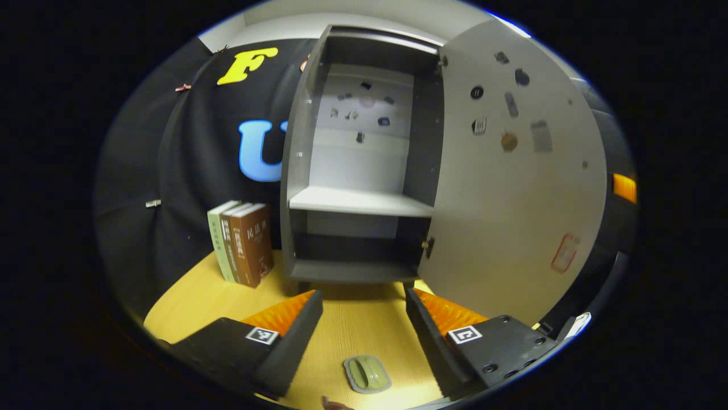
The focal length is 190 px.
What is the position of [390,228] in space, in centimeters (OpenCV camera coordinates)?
(10.4, 8.3, 66.3)

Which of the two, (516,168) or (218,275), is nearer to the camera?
(516,168)

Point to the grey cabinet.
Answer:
[364, 199]

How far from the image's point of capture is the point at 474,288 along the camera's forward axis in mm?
242

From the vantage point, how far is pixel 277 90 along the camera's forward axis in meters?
0.60

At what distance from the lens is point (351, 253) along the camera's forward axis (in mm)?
521

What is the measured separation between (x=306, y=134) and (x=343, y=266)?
42.2cm

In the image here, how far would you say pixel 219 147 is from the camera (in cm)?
59.1

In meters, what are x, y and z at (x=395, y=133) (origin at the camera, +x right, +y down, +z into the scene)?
(0.128, -0.325, 0.637)

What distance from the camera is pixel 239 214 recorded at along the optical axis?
384 millimetres

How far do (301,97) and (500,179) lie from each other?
425 millimetres

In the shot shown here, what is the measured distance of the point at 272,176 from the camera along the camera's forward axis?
2.353ft

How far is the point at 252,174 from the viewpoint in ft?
2.25

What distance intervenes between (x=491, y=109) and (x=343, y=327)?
61.3 centimetres

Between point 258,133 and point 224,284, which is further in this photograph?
point 258,133

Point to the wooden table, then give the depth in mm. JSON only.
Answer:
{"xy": [352, 324], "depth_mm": 364}

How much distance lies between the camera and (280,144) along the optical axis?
0.69 meters

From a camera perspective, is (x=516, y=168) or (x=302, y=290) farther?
(x=302, y=290)

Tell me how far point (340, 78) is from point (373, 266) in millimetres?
777
